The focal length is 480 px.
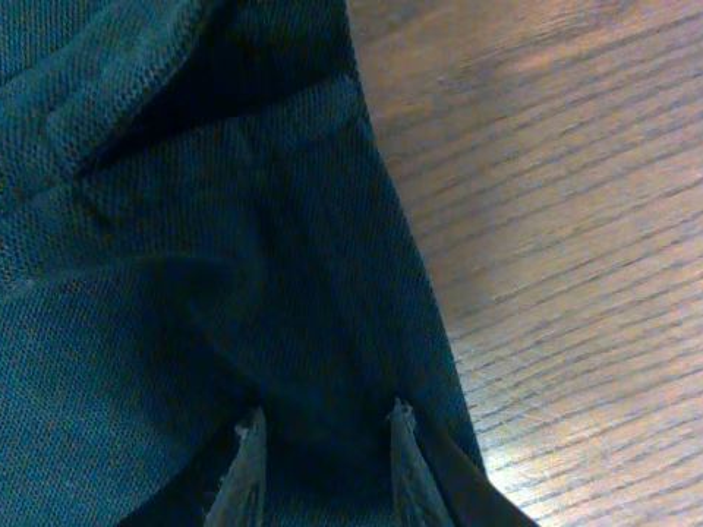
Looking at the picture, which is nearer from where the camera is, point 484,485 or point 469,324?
point 484,485

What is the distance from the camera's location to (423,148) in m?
0.091

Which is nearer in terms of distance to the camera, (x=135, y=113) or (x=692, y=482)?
(x=135, y=113)

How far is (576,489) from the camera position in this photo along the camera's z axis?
0.357 feet

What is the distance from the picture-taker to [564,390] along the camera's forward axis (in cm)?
10.4

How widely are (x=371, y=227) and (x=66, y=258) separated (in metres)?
0.058

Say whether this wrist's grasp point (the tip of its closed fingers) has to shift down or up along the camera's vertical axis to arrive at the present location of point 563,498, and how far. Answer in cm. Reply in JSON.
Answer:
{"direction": "down", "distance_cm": 1.8}

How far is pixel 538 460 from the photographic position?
0.107 meters

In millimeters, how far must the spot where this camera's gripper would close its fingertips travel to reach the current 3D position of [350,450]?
8

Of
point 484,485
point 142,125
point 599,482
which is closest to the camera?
point 484,485

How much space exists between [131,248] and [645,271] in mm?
102

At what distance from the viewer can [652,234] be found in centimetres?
9.8

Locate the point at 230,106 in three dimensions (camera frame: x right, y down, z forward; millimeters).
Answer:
(-22, -28, 84)

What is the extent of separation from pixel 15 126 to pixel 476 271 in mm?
91

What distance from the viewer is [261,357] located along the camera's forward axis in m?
0.093

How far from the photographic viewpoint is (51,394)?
92mm

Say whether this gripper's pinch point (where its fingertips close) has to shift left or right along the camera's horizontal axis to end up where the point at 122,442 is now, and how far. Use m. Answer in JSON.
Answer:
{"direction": "left", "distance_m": 0.042}

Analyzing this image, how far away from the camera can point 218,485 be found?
0.199 ft

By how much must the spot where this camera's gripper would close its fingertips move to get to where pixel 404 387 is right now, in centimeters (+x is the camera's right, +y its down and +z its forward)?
(1.6, -0.9, 0.2)

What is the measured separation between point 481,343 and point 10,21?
0.354 ft

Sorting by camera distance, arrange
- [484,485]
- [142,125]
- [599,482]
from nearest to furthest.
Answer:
[484,485], [142,125], [599,482]

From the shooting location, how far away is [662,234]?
0.099m

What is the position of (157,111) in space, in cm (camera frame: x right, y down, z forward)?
(-3.5, -2.7, 8.4)

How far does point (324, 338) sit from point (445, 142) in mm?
45

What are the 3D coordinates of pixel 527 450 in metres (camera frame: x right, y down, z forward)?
(0.038, 0.041, 0.106)
